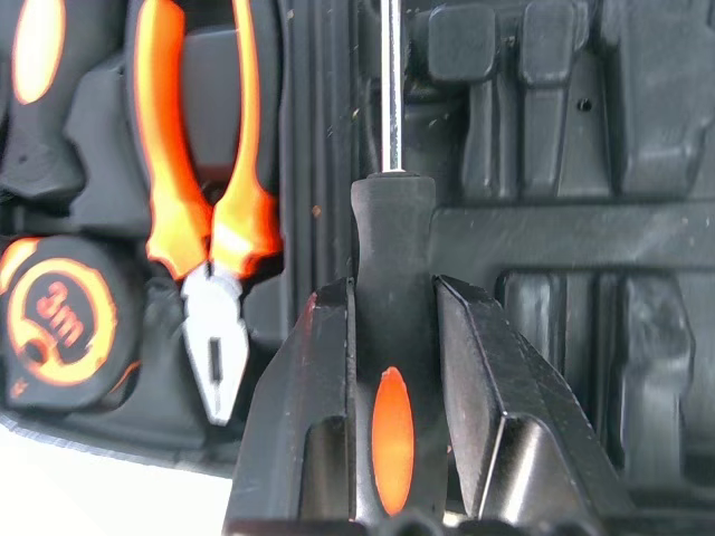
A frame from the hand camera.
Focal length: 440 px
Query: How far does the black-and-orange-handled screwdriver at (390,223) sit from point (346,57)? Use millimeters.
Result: 58 millimetres
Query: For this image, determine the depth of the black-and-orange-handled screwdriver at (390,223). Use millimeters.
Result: 90 millimetres
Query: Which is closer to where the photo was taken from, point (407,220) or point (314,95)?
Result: Point (407,220)
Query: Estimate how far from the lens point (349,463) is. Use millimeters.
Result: 61 millimetres
